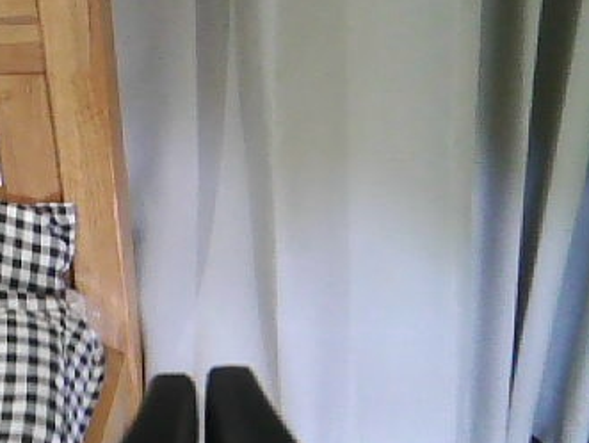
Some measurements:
**What depth does the camera see the spot at pixel [547, 440] at? (Unit: metres) Answer in JSON.**
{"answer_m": 1.414}

**farther from camera: the spot at pixel [123, 25] or the spot at pixel [529, 139]? Answer in JSON.**
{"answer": "spot at pixel [529, 139]"}

**The spot at pixel [61, 95] vs the spot at pixel [331, 223], which is nearer the lens? Answer in JSON.**
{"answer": "spot at pixel [61, 95]"}

**Tell me how far into the scene the spot at pixel [340, 40] sits, measured from the camera. (Unit: metres) Answer in JSON.**
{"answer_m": 0.985}

**Give the depth of the spot at pixel [235, 132] relative to the camera. (Unit: metres) Answer in JSON.**
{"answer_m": 1.021}

**How far apart are the spot at pixel [529, 139] and the spot at pixel [61, 95] in real space, point to point? (Unit: metres) Answer in JSON.**
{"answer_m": 0.591}

